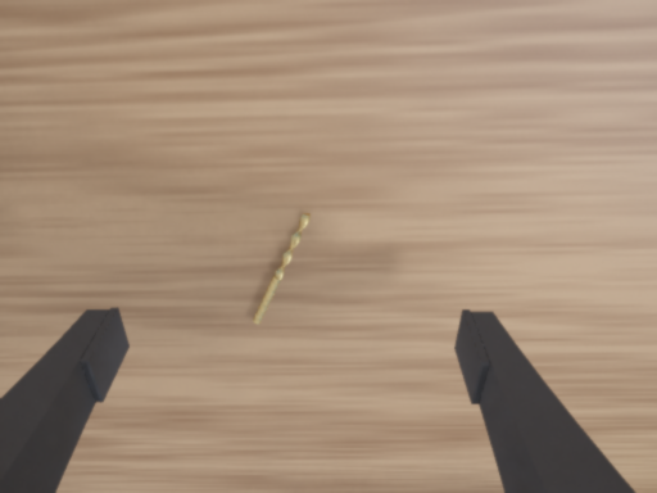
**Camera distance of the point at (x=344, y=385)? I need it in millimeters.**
224

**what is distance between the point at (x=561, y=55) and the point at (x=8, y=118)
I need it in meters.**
0.177

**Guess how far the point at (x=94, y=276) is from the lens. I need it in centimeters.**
19.4

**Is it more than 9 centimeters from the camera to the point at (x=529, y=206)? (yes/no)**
yes

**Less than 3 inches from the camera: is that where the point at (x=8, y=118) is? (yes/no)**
no

